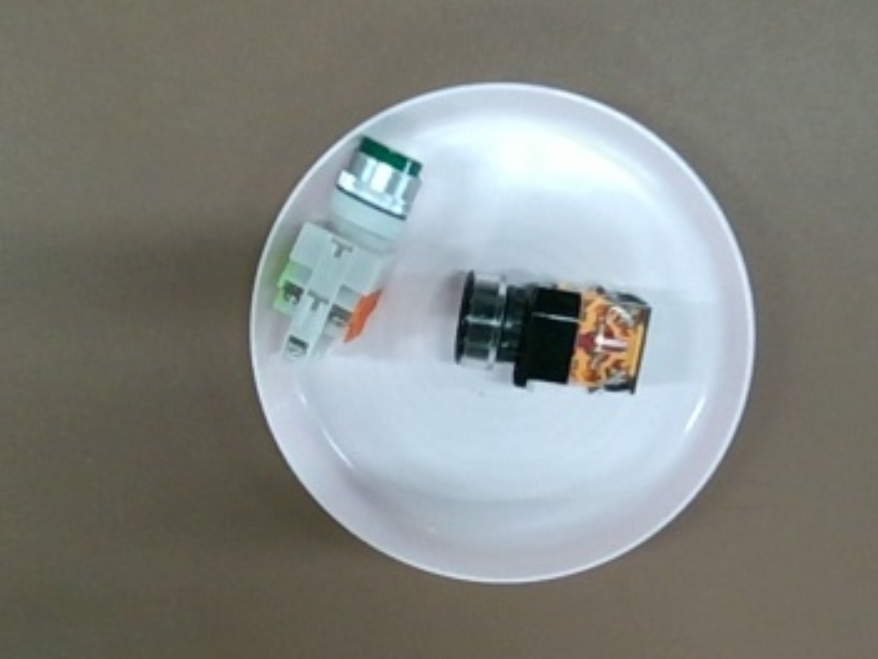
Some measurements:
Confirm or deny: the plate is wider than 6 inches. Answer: Yep
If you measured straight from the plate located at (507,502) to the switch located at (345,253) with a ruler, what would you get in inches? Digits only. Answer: 4.6
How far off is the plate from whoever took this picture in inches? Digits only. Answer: 15.0
